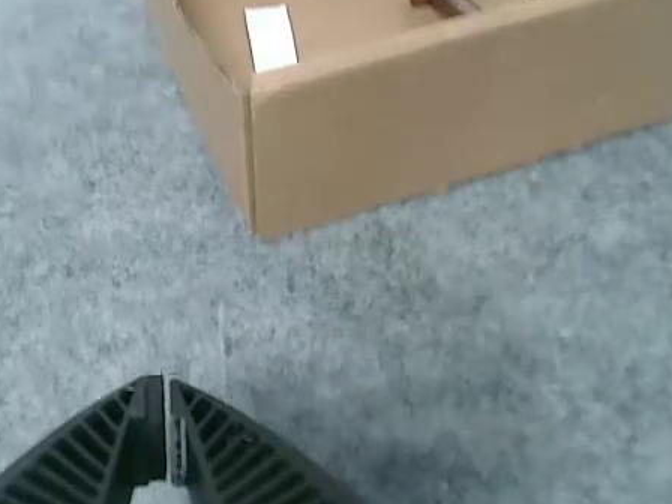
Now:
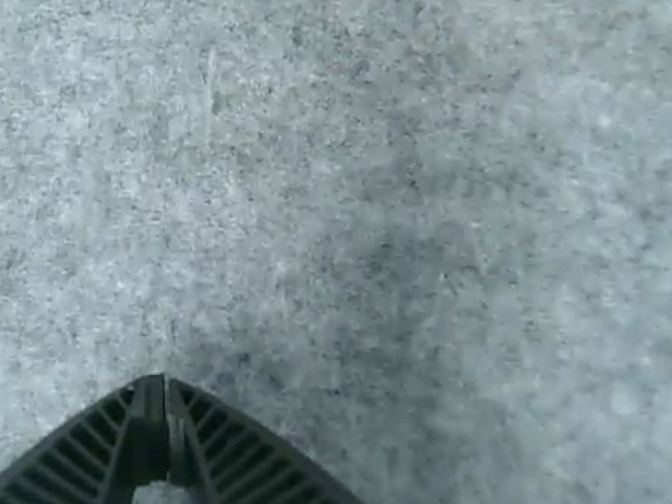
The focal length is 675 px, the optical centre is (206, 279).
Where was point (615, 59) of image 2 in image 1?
[567, 276]
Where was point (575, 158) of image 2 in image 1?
[548, 365]
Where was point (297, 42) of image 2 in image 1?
[293, 288]
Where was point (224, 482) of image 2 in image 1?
on the gripper
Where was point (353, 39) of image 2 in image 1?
[339, 282]
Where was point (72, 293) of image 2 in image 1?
out of view
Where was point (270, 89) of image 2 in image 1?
[274, 329]
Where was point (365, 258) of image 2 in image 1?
[375, 472]
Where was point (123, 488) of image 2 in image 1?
on the gripper
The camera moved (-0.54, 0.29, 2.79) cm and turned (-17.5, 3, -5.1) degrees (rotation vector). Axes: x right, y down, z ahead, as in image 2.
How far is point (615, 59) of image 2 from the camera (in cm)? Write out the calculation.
Same point in image 1: (567, 276)
Lens distortion: small
With the camera's turn undone = (567, 276) rotated by (17.5, -3, 5.1) degrees = (545, 98)
Parallax in x = 545 - 615 = -70 px
Pixels from centre = 545 - 206 = 339 px
Depth = (focal length × move right - pixels from centre × move ahead) / parallax = (675 × (-0.54) - 339 × 2.79) / (-70) = (-364.5 - 945.81) / (-70) = -1310.31 / (-70) = 18.7 cm
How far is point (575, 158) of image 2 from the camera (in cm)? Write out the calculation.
Same point in image 1: (548, 365)
Lens distortion: small
With the camera's turn undone = (548, 365) rotated by (17.5, -3, 5.1) degrees = (505, 186)
Parallax in x = 505 - 575 = -70 px
Pixels from centre = 505 - 206 = 299 px
Depth = (focal length × move right - pixels from centre × move ahead) / parallax = (675 × (-0.54) - 299 × 2.79) / (-70) = (-364.5 - 834.21) / (-70) = -1198.71 / (-70) = 17.1 cm
